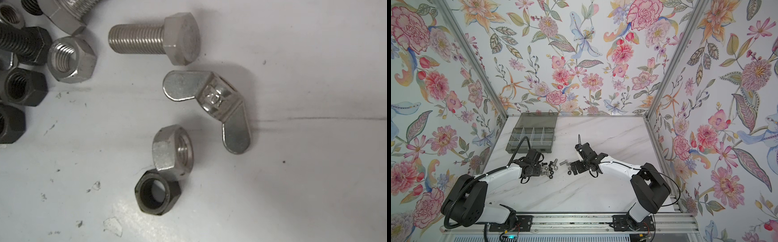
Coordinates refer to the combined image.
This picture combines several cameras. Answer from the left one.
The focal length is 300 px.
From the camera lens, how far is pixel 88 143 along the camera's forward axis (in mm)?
195

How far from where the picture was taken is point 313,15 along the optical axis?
0.146 m

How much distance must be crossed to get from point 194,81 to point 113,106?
60 millimetres

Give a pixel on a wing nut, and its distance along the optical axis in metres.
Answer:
(212, 102), 0.149 metres

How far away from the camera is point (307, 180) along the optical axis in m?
0.145

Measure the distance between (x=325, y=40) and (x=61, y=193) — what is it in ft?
0.578

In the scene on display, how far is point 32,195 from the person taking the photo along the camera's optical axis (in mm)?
209

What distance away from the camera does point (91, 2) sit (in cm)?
18.7

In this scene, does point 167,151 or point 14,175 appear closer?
point 167,151

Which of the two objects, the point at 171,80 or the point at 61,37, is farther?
the point at 61,37

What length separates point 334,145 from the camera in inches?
5.54

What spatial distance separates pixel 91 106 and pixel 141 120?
1.38 inches

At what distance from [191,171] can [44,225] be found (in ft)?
0.333

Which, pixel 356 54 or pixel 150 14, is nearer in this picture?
pixel 356 54

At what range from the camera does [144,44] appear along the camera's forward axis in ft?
0.543

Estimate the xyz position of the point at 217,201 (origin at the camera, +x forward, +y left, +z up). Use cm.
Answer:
(16.3, -1.4, -4.0)

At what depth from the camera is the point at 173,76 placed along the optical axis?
0.158 meters

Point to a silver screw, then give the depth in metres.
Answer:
(156, 38), 0.159 metres

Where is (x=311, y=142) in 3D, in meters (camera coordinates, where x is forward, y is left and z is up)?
(0.145, -0.060, -0.010)
